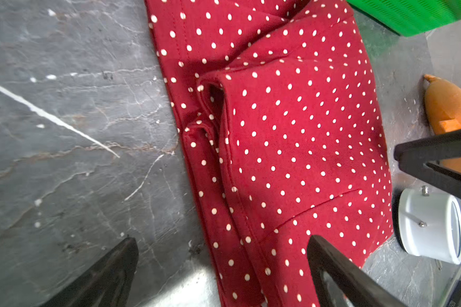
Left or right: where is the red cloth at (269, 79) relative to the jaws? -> right
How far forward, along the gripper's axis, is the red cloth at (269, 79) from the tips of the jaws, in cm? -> around 5.9 cm
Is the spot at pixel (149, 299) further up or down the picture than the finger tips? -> down
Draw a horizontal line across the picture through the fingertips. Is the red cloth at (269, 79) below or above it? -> above
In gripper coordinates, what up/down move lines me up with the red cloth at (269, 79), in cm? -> 7.5 cm up
